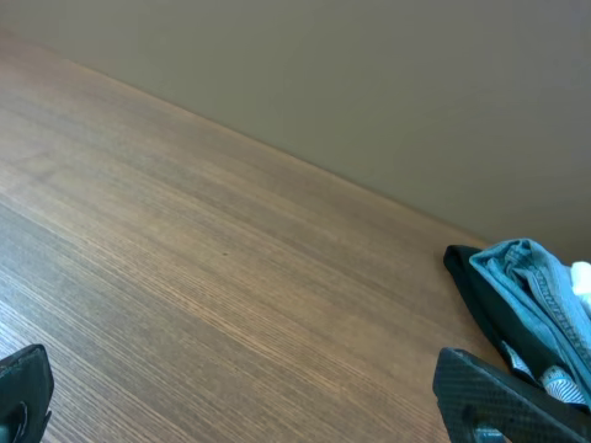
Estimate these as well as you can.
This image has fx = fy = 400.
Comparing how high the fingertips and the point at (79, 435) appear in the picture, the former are higher.
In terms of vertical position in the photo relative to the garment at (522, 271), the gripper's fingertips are further down.
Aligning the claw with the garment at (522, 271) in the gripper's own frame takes 275 millimeters to the right and 145 millimeters down.
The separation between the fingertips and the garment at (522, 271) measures 418 millimeters.
